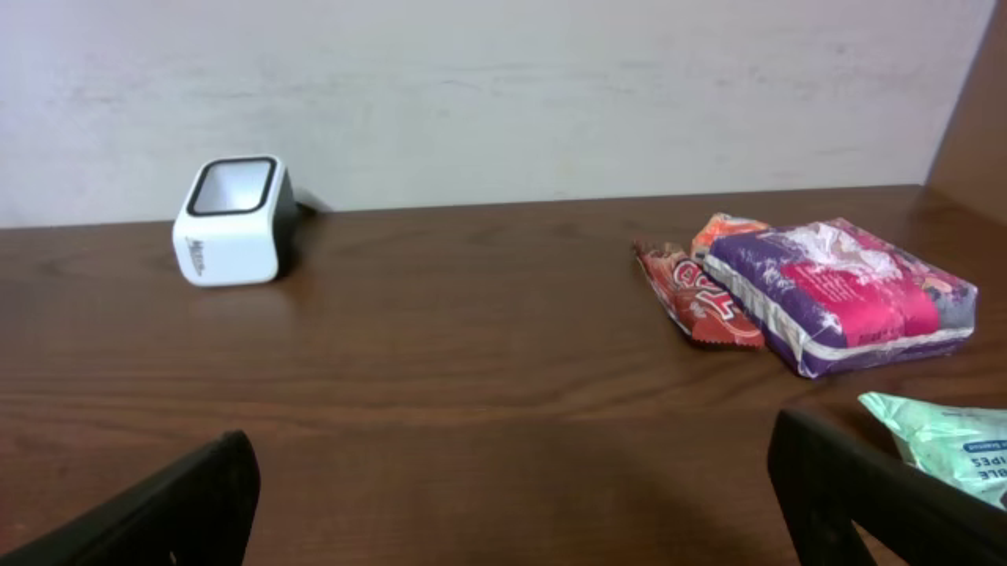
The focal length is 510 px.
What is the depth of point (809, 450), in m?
0.08
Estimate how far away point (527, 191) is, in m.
0.62
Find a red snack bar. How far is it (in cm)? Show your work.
Location: (700, 307)
Edges: (672, 318), (711, 282)
Size in the image = √((711 - 672)² + (318 - 282)²) = 53 px
True size ≈ 4.0 cm
Distance from the camera = focal length · true size / size in the image = 510 · 4.0 / 53 = 38.5 cm
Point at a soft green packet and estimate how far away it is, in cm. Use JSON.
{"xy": [949, 437], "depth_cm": 25.1}
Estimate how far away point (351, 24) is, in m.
0.51
